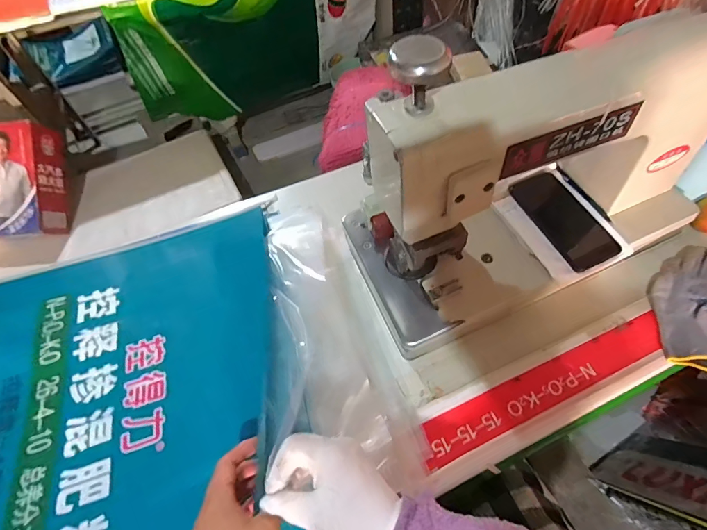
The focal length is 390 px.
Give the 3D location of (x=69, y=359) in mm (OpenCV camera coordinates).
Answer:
(-358, 120, 537)

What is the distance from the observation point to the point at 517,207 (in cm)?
55.7

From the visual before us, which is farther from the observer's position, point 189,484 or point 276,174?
point 276,174

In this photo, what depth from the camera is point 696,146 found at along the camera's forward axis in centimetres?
51.1

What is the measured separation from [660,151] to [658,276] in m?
0.220

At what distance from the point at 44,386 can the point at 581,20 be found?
1.247 m

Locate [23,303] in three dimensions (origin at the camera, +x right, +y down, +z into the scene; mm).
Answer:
(-448, 52, 583)

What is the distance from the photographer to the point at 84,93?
1.984 meters

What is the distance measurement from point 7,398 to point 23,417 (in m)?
0.036

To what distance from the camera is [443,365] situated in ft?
1.694

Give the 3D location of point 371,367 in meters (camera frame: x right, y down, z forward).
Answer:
(0.027, 0.134, 0.514)

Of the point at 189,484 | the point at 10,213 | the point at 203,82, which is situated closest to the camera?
the point at 189,484

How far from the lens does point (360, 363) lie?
0.510 m

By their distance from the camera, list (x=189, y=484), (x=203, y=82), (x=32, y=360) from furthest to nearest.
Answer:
(x=203, y=82) → (x=32, y=360) → (x=189, y=484)

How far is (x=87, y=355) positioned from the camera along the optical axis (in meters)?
0.537

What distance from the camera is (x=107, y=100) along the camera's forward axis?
201.8cm

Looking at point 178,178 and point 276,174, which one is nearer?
point 178,178

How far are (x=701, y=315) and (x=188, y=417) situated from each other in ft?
2.155

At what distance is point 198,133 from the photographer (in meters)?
1.541

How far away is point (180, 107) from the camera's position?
5.238 feet

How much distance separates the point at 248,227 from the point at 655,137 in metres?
0.653

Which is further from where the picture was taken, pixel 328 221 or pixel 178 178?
pixel 178 178

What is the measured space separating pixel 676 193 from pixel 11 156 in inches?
65.69
